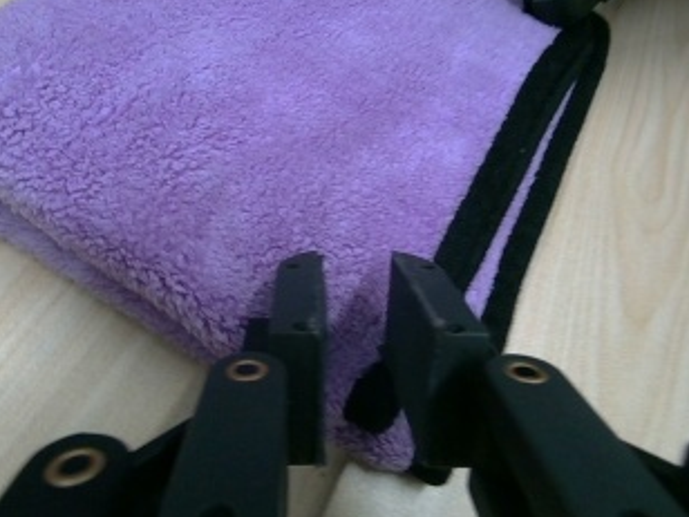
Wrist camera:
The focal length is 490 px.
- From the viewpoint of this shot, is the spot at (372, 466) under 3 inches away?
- No.
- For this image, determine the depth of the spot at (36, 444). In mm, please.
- 99 millimetres or so.
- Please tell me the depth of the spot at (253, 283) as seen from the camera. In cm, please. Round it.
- The depth is 10 centimetres.
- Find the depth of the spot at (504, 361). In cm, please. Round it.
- About 7 centimetres from the camera.
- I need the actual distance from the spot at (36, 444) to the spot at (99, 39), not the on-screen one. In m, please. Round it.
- About 0.10 metres, straight-line.
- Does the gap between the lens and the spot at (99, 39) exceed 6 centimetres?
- Yes.
